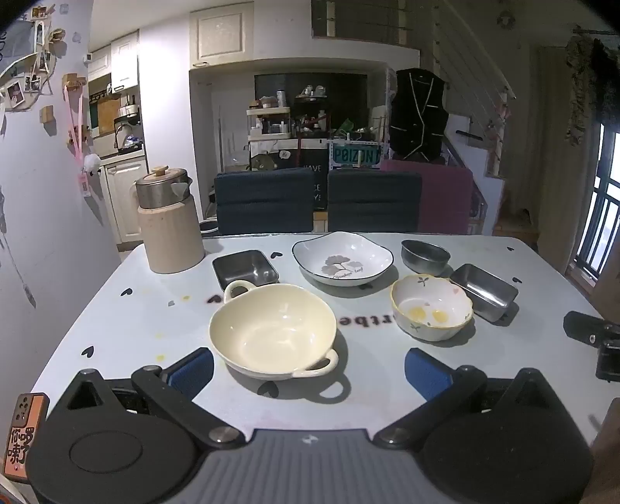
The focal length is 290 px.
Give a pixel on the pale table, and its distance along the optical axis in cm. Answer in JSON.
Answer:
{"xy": [116, 322], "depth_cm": 46.3}

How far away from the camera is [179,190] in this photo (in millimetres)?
544

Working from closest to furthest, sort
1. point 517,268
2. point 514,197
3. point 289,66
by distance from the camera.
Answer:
point 517,268, point 289,66, point 514,197

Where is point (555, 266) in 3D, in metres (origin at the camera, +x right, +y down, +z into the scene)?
(2.503, -0.166, 2.136)

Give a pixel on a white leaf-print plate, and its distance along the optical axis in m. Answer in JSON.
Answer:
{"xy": [343, 260], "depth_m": 0.648}

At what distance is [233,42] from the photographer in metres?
1.445

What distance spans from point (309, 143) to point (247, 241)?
1594 millimetres

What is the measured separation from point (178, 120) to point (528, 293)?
229.6 cm

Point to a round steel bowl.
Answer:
(424,255)

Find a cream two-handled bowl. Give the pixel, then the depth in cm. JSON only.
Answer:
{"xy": [271, 330], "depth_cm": 46.1}

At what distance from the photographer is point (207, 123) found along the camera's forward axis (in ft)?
6.765

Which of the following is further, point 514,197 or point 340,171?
point 514,197

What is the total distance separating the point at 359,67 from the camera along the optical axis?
175.0 cm

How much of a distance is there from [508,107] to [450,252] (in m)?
2.149

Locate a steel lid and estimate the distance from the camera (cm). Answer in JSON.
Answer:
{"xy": [161, 192], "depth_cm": 52.8}

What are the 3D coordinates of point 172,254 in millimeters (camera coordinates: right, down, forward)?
(-302, -63, 590)

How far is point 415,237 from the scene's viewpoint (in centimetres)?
75.9

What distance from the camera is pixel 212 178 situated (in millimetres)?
2304

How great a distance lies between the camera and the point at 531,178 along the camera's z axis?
2.263 metres

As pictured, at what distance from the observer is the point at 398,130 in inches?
71.86

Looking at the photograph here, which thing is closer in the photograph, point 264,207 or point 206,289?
point 206,289

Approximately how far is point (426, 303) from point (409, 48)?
6.617ft
